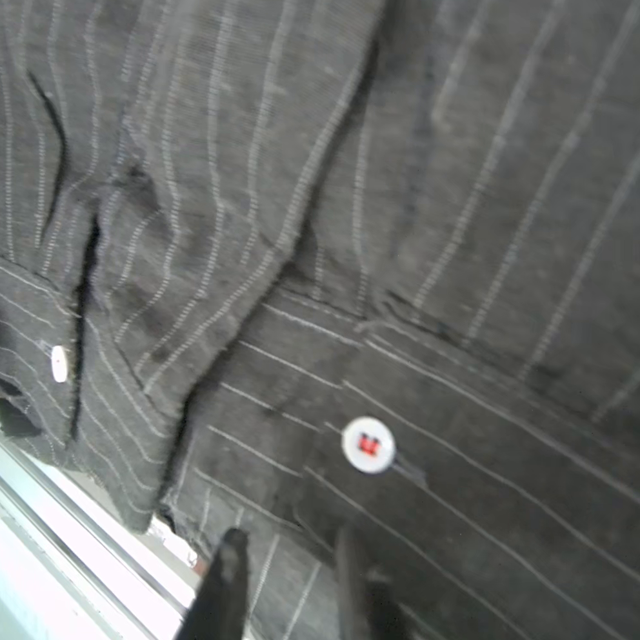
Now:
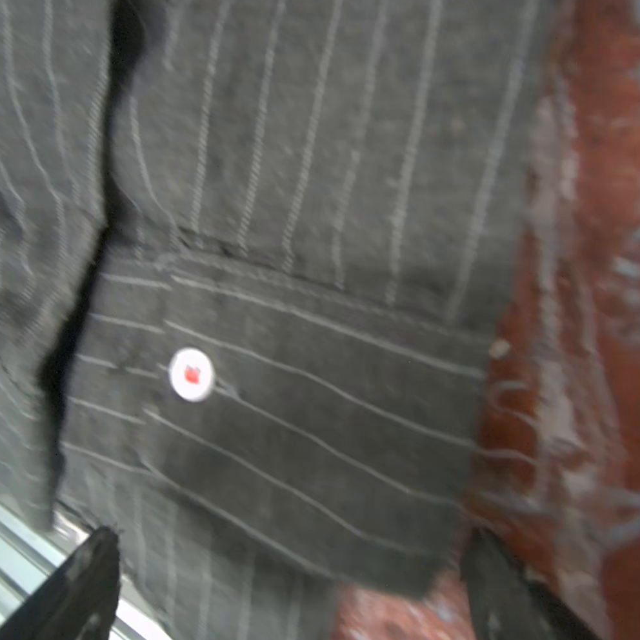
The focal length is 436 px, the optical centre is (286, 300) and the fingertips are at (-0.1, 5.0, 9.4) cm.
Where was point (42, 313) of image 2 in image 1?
[188, 331]
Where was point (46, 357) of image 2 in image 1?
[194, 384]
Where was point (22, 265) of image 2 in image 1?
[161, 265]
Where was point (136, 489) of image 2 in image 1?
[275, 536]
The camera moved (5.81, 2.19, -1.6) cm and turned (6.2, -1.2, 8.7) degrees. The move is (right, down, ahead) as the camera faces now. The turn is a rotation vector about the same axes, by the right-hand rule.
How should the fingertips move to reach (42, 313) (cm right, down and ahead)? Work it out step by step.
Match in image 1: (188, 331)
Lens distortion: small
With the camera's turn undone = (188, 331) rotated by (-6.2, 1.2, -8.7) degrees = (206, 393)
Parallax in x = 206 - 42 = 164 px
Pixels from centre = 206 - 286 = -80 px
Depth = (focal length * move right - pixels from centre * move ahead) / parallax = (436 * 5.81 - (-80) * (-1.6)) / 164 = (2533.16 - 128) / 164 = 2405.16 / 164 = 14.7 cm
Right of the camera = (x - centre x) * depth / focal length = (42 - 286) * 14.7 / 436 = -8.2 cm
Down from the camera = (y - centre y) * depth / focal length = (313 - 300) * 14.7 / 436 = 0.4 cm
Offset = (right, down, depth) - fingertips = (-8.2, 0.4, 14.7) - (-0.1, 5.0, 9.4) = (-8.1, -4.6, 5.3) cm
Would closing now pinch that exact spot? no
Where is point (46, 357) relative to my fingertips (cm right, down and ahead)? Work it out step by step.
Match in image 1: (194, 384)
Lens distortion: small
With the camera's turn undone = (194, 384) rotated by (-6.2, 1.2, -8.7) degrees = (219, 446)
Parallax in x = 219 - 46 = 173 px
Pixels from centre = 219 - 286 = -67 px
Depth = (focal length * move right - pixels from centre * move ahead) / parallax = (436 * 5.81 - (-67) * (-1.6)) / 173 = (2533.16 - 107.2) / 173 = 2425.96 / 173 = 14.0 cm
Right of the camera = (x - centre x) * depth / focal length = (46 - 286) * 14.0 / 436 = -7.7 cm
Down from the camera = (y - centre y) * depth / focal length = (357 - 300) * 14.0 / 436 = 1.8 cm
Offset = (right, down, depth) - fingertips = (-7.7, 1.8, 14.0) - (-0.1, 5.0, 9.4) = (-7.6, -3.2, 4.6) cm
Would closing now pinch that exact spot? no
